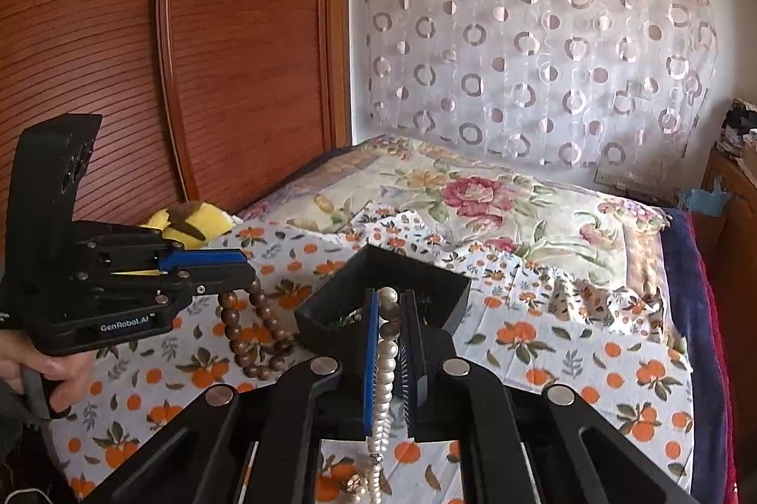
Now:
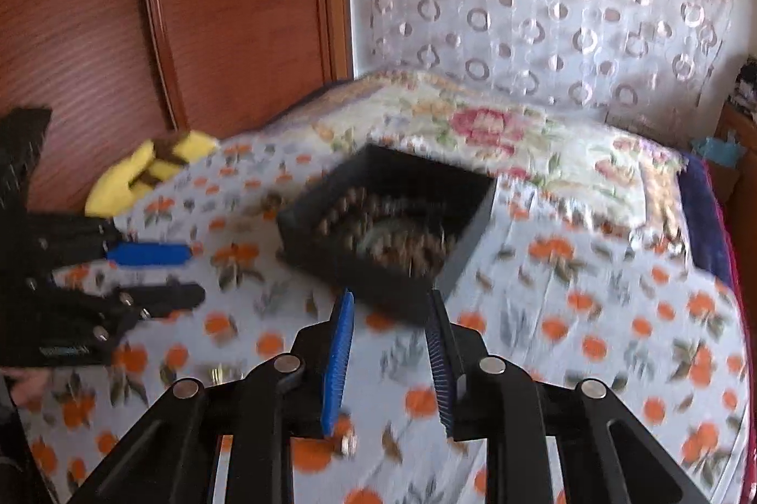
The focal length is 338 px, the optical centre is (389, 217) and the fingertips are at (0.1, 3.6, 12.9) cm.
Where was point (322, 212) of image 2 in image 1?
[329, 305]
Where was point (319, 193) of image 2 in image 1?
[327, 290]
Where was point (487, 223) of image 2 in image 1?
[463, 314]
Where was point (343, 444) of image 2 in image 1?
[347, 482]
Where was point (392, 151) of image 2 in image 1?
[388, 251]
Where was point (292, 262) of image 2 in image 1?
[307, 345]
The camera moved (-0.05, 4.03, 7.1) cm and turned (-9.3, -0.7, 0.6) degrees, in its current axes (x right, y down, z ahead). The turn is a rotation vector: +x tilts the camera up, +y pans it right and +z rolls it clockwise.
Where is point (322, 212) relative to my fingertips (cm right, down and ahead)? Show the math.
Match in image 1: (329, 305)
Lens distortion: too large to triangulate
Depth by eye ≈ 27.5 cm
Right of the camera = (x - centre x) · depth / focal length = (322 - 389) · 27.5 / 338 = -5.5 cm
Down from the camera = (y - centre y) · depth / focal length = (212 - 217) · 27.5 / 338 = -0.4 cm
Offset = (right, down, depth) - fingertips = (-5.5, -0.4, 27.5) - (0.1, 3.6, 12.9) = (-5.6, -4.0, 14.6) cm
If I closed now, would that point be between the fingertips? no
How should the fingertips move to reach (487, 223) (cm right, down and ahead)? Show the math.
Match in image 1: (463, 314)
Lens distortion: too large to triangulate
Depth by eye ≈ 28.2 cm
Right of the camera ≈ 8.4 cm
Down from the camera ≈ 0.5 cm
Offset = (right, down, depth) - fingertips = (8.4, 0.5, 28.2) - (0.1, 3.6, 12.9) = (8.3, -3.1, 15.3) cm
If I closed now, would that point be between the fingertips? no
